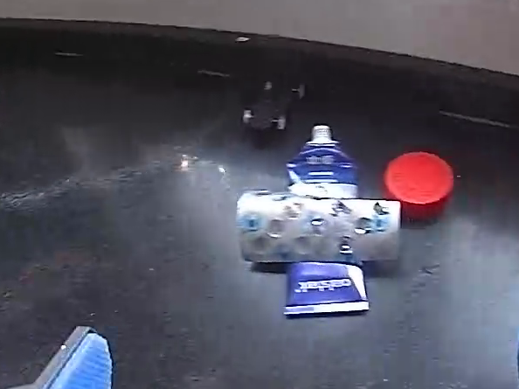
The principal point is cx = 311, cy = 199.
**Question:** Along the camera axes (x right, y forward, z up), how far is the squeezed blue tube from the camera in each direction? Give signed values in cm.
**Answer:** (0.6, 40.7, 1.6)

**Question:** Give the position of the red lid in the camera frame (x right, y forward, z up), in cm.
**Answer:** (7.3, 37.8, 0.1)

**Question:** Output the position of the silver blister pack relative to the camera: x, y, z in cm, axes x right, y forward, z up.
**Answer:** (0.1, 35.4, -3.0)

